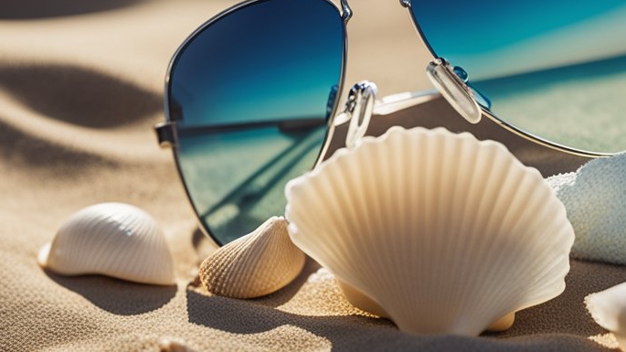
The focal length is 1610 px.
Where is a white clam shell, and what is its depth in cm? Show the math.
Position in the image: (434, 229)
Endpoints: (285, 194), (567, 261)
Span in pixels = sqrt((567 - 285)^2 + (261 - 194)^2) = 290 px
Physical span: about 5.7 cm
Depth = focal length * physical span / span in pixels = 1610 * 5.7 / 290 = 31.6 cm
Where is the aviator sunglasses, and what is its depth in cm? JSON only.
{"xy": [484, 41], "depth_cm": 39.1}
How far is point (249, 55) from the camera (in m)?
0.39
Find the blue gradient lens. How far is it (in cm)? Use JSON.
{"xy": [561, 31], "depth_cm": 39.3}
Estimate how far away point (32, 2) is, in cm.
50.6
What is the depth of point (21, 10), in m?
0.50
